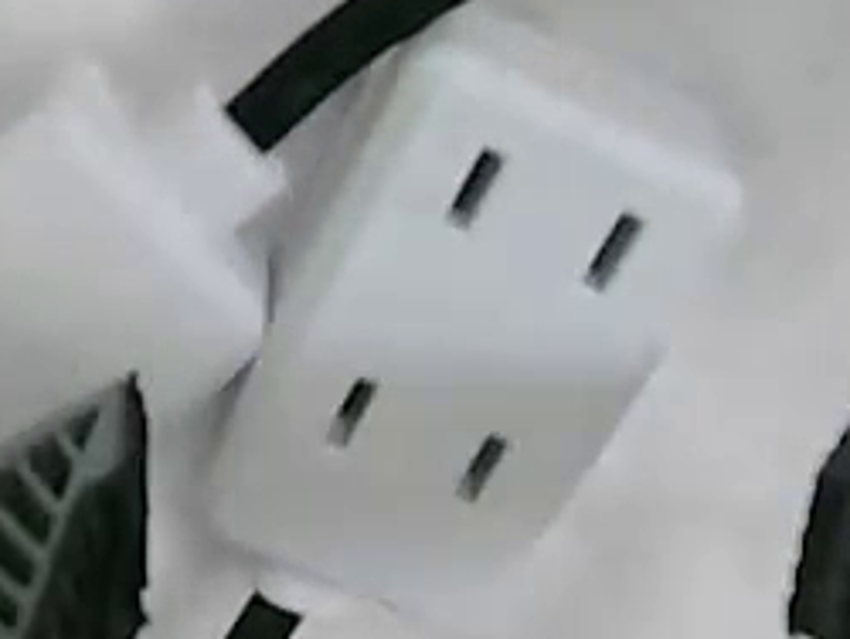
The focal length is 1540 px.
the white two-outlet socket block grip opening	3.1 cm
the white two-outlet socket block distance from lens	12.4 cm
